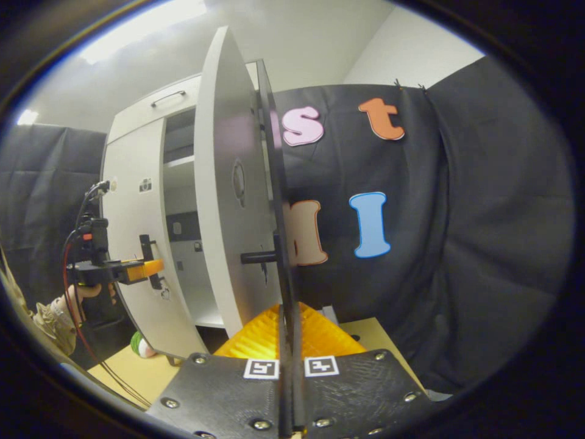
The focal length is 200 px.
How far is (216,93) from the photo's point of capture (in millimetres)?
126

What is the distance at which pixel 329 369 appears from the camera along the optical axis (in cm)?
5.8

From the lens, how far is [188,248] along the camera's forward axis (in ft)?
2.387

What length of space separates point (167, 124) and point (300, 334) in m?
0.648

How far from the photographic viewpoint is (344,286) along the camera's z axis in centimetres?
85.5

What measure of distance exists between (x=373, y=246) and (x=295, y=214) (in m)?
0.395

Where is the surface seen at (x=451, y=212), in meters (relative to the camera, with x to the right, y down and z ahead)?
(0.791, -0.046, 0.732)

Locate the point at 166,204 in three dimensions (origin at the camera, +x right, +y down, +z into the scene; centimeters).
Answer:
(-54.7, -7.8, 71.8)

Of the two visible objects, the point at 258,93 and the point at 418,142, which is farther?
the point at 418,142

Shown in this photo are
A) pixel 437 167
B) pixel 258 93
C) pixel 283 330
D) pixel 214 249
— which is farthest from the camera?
pixel 437 167

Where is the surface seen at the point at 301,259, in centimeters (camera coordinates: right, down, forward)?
(4.1, 20.5, 86.9)

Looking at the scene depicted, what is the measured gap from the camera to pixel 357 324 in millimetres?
804

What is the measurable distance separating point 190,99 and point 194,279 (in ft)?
2.539

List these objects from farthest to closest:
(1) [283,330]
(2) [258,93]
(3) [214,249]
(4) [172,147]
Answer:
(4) [172,147] → (2) [258,93] → (3) [214,249] → (1) [283,330]

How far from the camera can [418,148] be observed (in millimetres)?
782

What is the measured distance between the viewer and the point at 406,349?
2.667 ft

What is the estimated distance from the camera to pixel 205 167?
12.4 cm

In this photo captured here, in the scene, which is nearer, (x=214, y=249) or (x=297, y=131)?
(x=214, y=249)

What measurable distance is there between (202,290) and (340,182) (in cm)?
80.8

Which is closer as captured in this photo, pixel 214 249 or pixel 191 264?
pixel 214 249

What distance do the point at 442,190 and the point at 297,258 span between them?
0.822 metres

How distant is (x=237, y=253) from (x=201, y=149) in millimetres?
98

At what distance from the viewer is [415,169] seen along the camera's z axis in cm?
79.2
